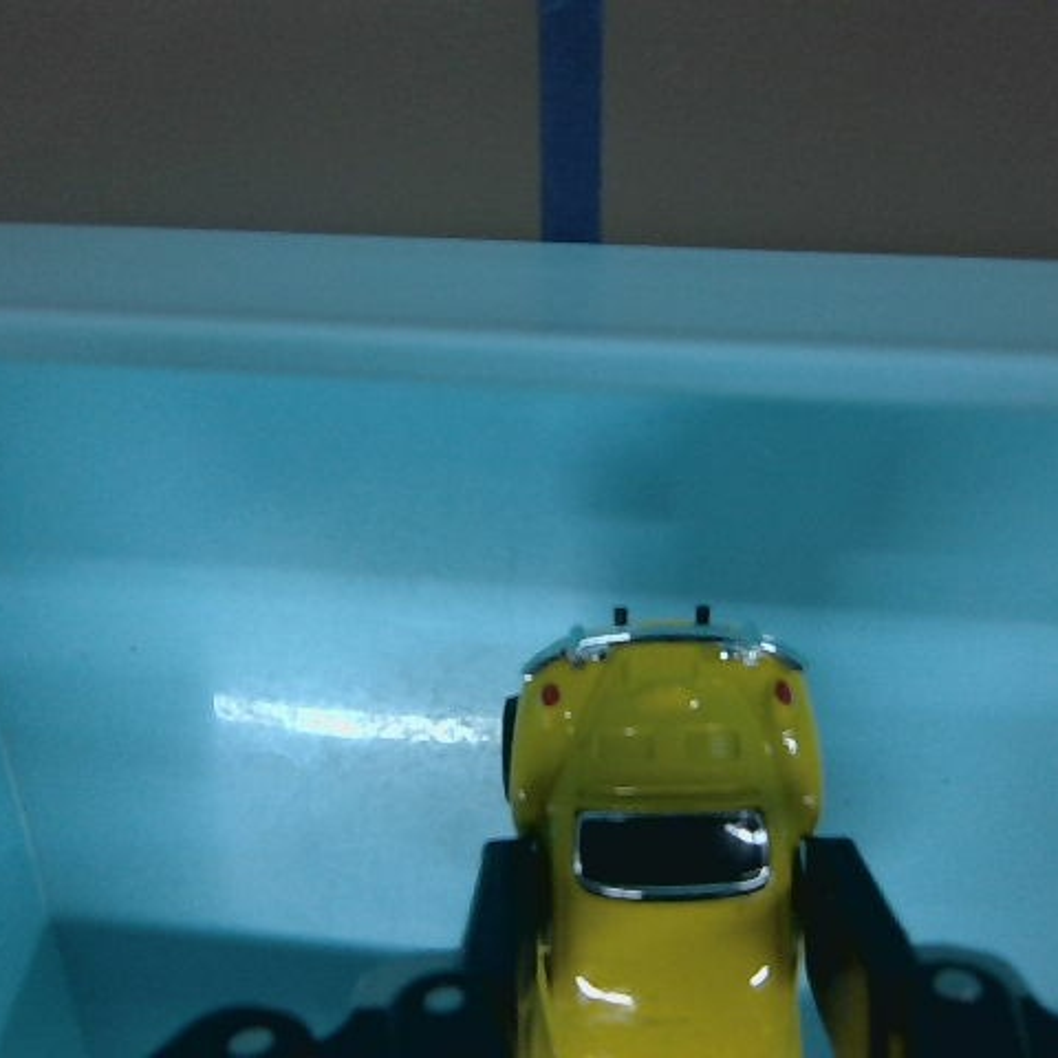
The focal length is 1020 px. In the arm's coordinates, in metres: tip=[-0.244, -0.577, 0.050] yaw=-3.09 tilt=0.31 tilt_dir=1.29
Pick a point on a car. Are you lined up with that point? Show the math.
Car: pixel (660, 750)
Spot straight below the gripper: (670, 905)
Error right in the picture ≈ -0.001 m
Error up in the picture ≈ 0.031 m
Picture right, in the arm's axes = (cos(yaw), sin(yaw)) = (cos(-3.09), sin(-3.09)) = (-0.999, -0.052)
Picture up, in the arm's axes = (-sin(yaw), cos(yaw)) = (0.052, -0.999)
Move = error right · picture right + error up · picture up = -0.001 · (-0.999, -0.052) + 0.031 · (0.052, -0.999) = (0.003, -0.031) m
New position = tip + move = (-0.244, -0.577) + (0.003, -0.031) = (-0.241, -0.608) m
Length of the move = √(0.003² + (-0.031)²) = 0.031 m
Lined up (within 0.02 m)? 0.031 ≥ 0.02, so no
